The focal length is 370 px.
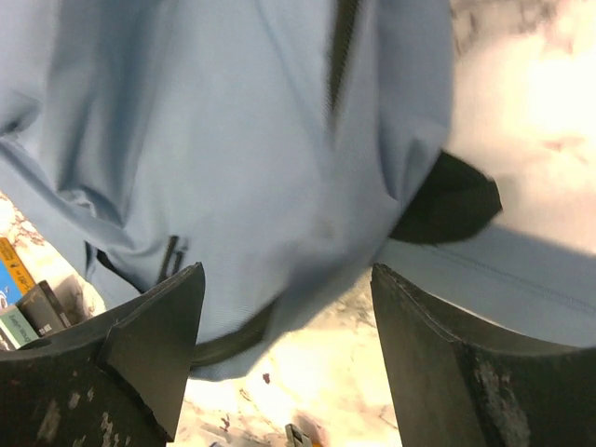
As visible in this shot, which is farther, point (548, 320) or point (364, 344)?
point (364, 344)

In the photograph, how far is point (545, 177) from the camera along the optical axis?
15.0 cm

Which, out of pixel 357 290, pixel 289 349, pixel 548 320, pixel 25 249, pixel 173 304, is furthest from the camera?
pixel 25 249

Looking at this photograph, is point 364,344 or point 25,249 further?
point 25,249

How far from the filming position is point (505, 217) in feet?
0.53

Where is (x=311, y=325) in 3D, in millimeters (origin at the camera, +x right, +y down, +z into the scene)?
(7, 64, 235)

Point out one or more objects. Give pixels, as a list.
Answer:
- fabric (287, 279)

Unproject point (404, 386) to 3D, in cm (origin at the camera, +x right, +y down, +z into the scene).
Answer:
(2.9, 4.5, 10.2)

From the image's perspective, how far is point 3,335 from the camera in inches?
16.28

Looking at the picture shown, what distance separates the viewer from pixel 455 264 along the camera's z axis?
6.97 inches

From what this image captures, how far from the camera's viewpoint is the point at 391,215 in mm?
163

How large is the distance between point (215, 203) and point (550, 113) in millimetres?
183

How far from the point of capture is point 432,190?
165mm

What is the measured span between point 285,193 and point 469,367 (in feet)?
0.50

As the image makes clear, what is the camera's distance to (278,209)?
0.683 feet

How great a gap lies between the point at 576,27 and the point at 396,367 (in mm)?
141

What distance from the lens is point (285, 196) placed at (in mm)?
204

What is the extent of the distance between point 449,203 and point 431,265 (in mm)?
36
